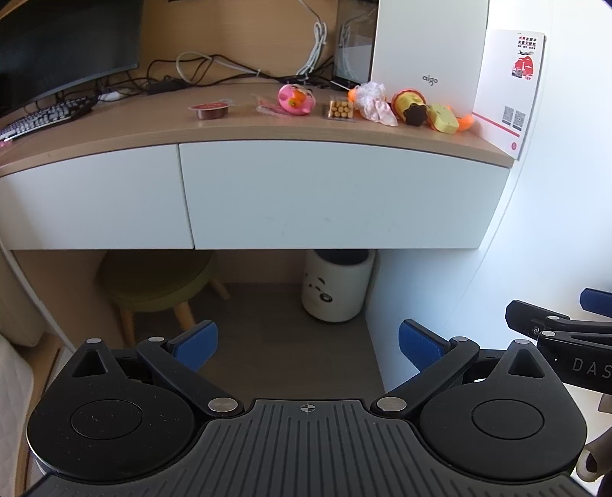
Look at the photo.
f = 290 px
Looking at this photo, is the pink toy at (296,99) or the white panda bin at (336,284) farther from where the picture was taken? the white panda bin
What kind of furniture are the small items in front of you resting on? A wooden-topped desk
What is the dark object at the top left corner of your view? It is a computer monitor.
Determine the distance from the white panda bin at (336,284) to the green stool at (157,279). 21.7 inches
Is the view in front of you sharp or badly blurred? It is fairly sharp, with objects easy to make out.
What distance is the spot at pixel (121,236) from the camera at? 14.1 inches
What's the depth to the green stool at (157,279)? 28.6 inches
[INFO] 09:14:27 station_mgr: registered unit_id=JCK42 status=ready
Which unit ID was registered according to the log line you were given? JCK42
